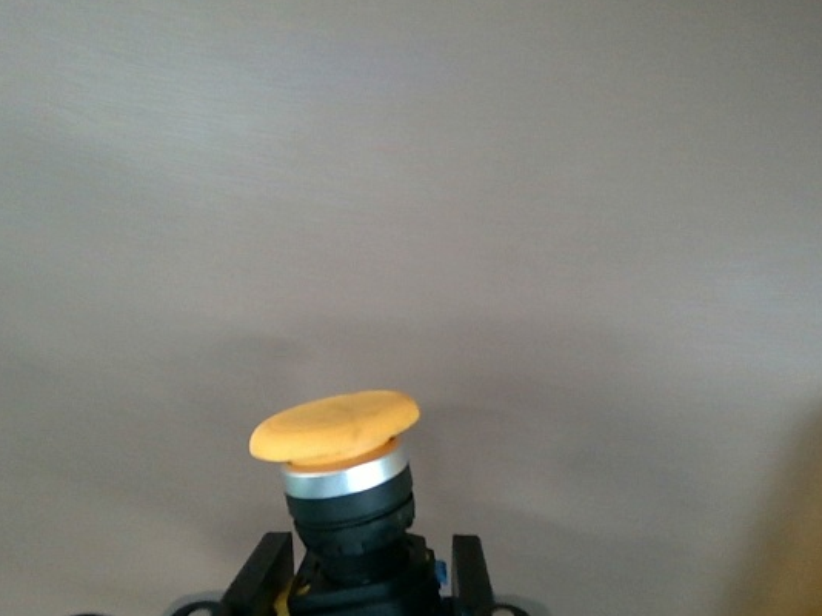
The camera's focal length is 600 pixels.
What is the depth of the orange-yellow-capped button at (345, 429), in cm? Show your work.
Actual size: about 4.1 cm
Opposite edges: (251, 453), (419, 411)
Apparent size = sqrt((419 - 251)^2 + (453 - 411)^2) = 173 px
Depth = focal length * actual size / apparent size = 600 * 4.1 / 173 = 14.2 cm
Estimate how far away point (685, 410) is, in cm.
20.5
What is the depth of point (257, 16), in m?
0.186
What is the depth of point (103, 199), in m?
0.194
